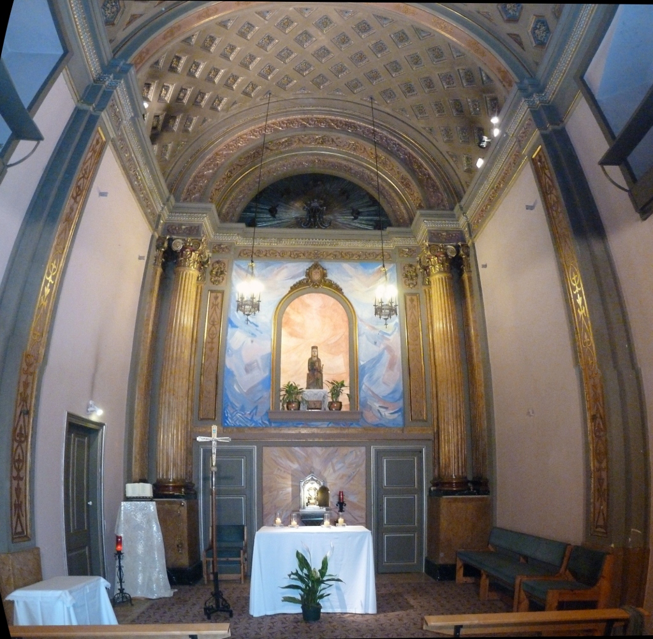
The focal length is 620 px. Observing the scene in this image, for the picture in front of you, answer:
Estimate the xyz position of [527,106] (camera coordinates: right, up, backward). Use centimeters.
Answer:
(251, 265, -771)

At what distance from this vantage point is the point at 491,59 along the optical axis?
8.22m

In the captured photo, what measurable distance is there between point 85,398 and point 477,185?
6745 mm

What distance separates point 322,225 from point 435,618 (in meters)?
8.64

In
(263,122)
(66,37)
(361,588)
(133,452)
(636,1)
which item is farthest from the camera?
(263,122)

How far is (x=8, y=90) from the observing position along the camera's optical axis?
5.19 m

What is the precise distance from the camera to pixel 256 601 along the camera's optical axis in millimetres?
7191

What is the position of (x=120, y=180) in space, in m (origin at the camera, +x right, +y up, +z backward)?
(-2.82, 1.90, -8.48)

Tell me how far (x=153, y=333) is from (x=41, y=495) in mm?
4292

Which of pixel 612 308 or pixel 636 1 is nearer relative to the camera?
pixel 636 1

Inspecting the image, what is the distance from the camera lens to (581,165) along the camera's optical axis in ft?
23.7

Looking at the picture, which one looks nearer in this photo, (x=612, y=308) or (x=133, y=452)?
(x=612, y=308)

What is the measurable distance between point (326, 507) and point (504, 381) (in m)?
3.51

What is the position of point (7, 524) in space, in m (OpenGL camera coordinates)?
(-2.95, -1.89, -5.70)

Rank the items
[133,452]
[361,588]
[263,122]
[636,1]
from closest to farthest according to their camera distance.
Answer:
[636,1]
[361,588]
[133,452]
[263,122]

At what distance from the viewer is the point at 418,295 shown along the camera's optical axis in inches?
454

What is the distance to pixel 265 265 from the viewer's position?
38.7ft

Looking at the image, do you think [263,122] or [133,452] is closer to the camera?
[133,452]

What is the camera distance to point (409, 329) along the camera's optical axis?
1134cm

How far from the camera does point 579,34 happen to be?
21.9 feet

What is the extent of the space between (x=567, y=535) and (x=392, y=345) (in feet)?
15.7

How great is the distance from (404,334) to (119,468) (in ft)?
17.6

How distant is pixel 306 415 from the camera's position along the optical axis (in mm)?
10766
